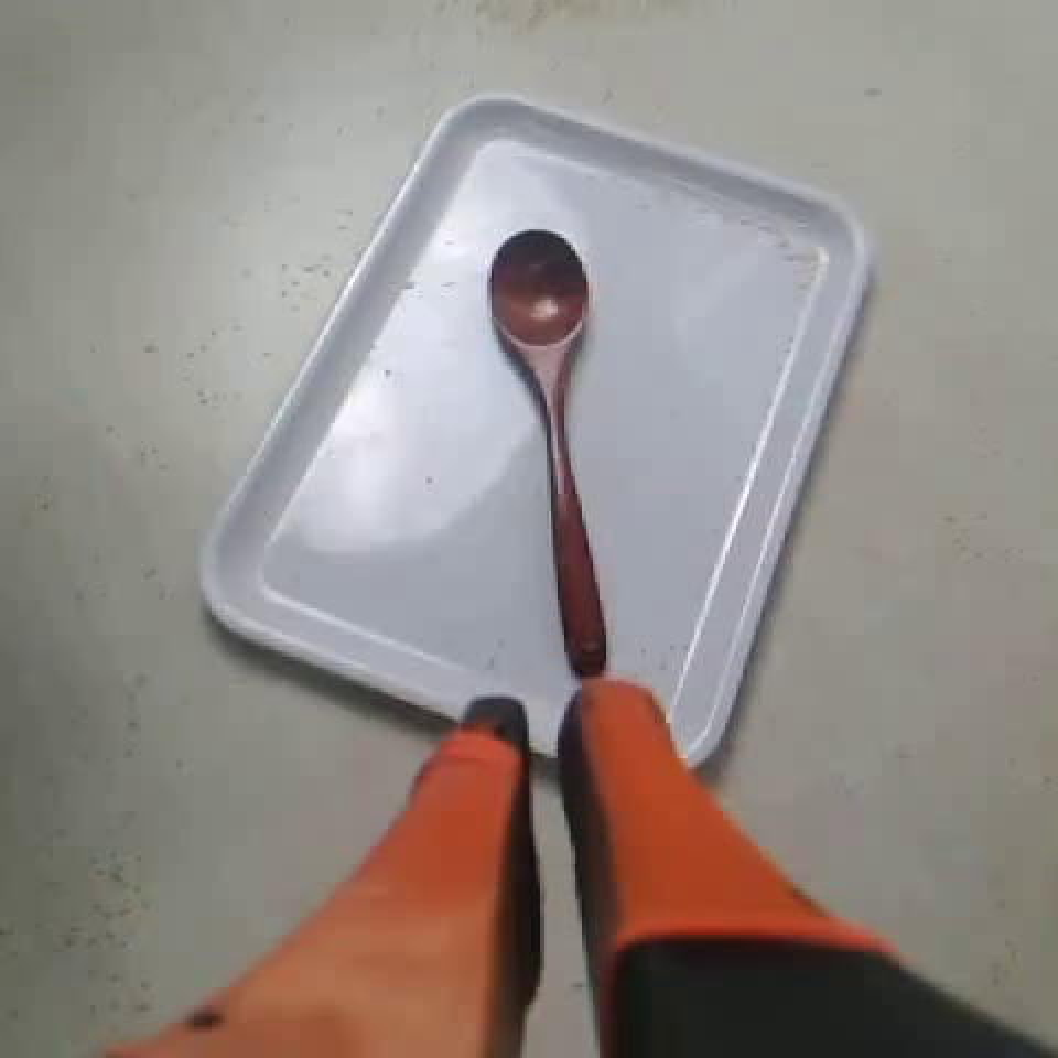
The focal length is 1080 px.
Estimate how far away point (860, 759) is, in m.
0.379
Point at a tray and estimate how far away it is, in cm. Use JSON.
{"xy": [378, 549], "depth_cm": 40.8}
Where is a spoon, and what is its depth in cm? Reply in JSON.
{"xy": [538, 292], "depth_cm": 45.1}
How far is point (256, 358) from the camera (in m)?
0.448
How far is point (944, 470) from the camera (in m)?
0.431
